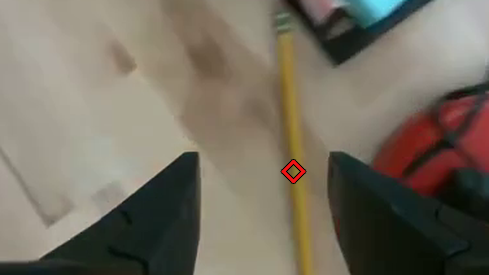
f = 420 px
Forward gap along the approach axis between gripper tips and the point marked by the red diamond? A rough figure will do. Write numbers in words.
Eleven centimetres.

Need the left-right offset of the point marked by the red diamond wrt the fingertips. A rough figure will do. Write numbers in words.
Two centimetres to the right.

